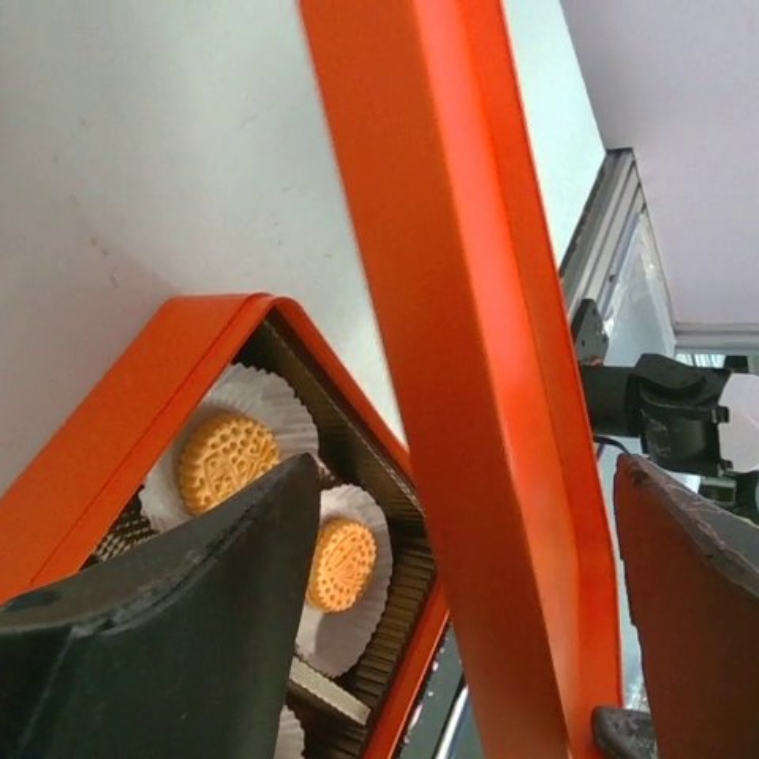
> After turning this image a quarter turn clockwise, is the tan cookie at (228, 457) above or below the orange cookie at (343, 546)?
Above.
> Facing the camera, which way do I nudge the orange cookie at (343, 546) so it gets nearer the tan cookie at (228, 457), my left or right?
Right.
